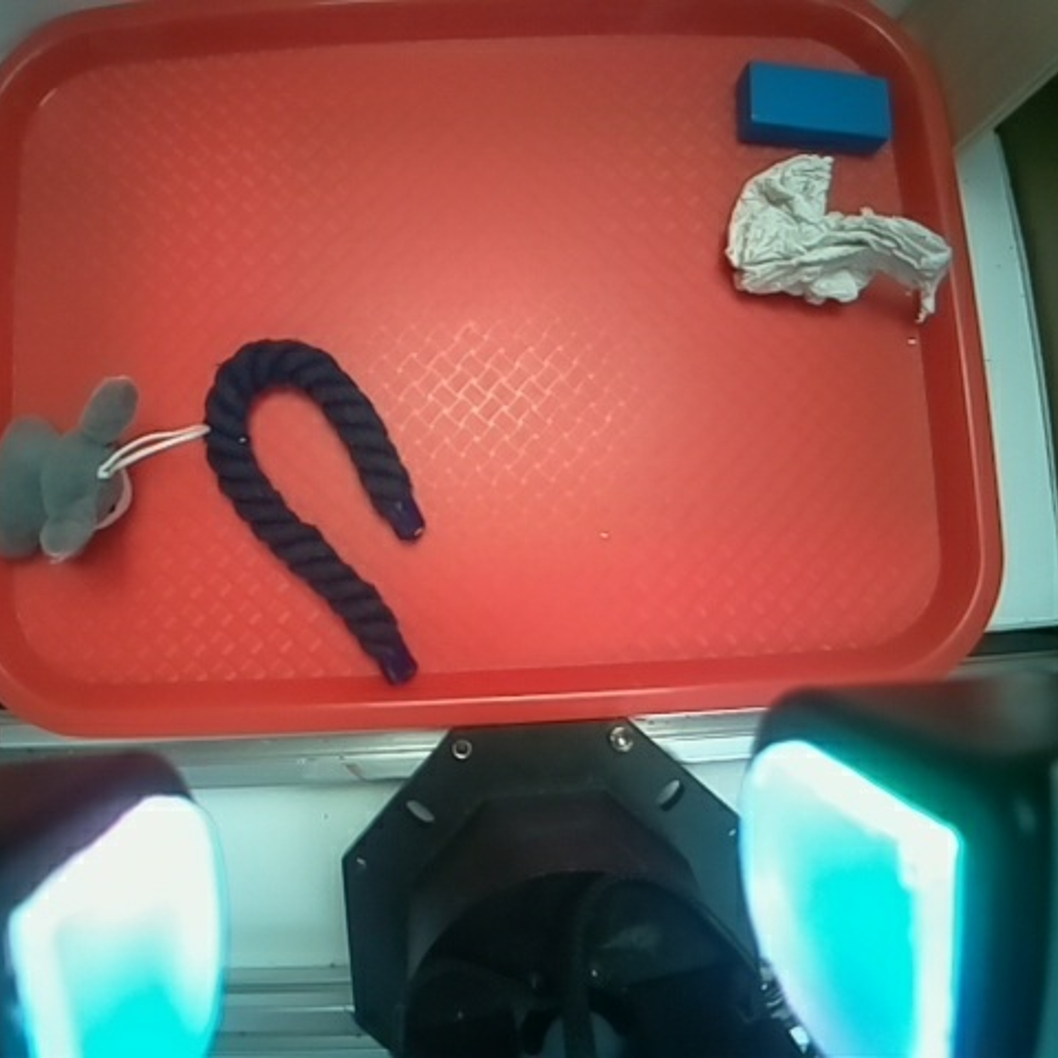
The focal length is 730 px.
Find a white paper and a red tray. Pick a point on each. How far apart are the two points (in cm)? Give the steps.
White paper: pixel (825, 241), depth ≈ 27.6 cm
Red tray: pixel (479, 135), depth ≈ 30.2 cm
Gap in the image plane ≈ 14.6 cm
Depth gap = 30.2 - 27.6 = 2.6 cm
Total distance = sqrt(gap in the image plane^2 + depth gap^2) = sqrt(14.6^2 + 2.6^2) = 14.8 cm
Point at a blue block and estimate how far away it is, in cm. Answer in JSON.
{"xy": [816, 104], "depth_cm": 29.4}
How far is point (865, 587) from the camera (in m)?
0.294
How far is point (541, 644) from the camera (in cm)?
29.0
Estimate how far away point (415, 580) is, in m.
0.290
